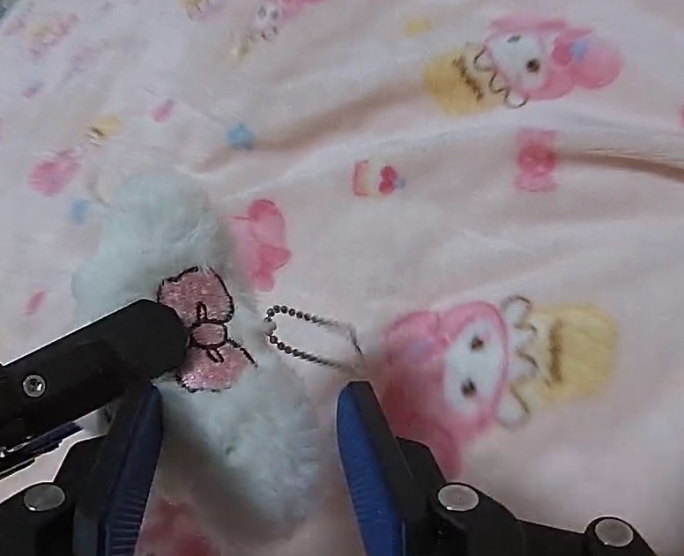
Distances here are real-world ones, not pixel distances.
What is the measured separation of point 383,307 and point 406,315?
0.012 m

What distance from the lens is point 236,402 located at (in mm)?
118

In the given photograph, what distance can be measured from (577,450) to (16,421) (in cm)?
18.0

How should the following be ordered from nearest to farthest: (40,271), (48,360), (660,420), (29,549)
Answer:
(29,549)
(48,360)
(660,420)
(40,271)

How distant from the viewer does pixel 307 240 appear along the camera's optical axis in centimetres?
27.9

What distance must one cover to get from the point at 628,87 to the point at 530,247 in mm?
101

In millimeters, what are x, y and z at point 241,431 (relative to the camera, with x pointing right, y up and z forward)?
(-22, -34, 117)

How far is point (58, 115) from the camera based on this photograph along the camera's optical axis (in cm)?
48.7

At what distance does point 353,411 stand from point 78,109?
0.489 meters

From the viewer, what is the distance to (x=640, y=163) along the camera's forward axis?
0.218 meters

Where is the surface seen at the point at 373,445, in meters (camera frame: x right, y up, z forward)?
(0.006, -0.029, 0.093)

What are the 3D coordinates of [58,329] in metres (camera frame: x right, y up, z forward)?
(-0.184, -0.036, 0.321)

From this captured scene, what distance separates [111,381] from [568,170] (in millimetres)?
209

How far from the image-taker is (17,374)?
0.339 ft

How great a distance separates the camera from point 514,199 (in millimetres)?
240

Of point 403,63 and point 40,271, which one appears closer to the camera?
point 403,63

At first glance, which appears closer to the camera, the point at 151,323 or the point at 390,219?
the point at 151,323

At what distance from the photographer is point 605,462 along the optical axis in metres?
0.174

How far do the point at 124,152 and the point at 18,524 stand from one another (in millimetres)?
376

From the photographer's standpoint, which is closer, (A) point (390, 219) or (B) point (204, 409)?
(B) point (204, 409)

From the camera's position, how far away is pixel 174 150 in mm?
365

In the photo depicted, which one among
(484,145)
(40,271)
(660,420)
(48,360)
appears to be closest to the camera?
(48,360)

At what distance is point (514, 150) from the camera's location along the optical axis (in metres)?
0.247
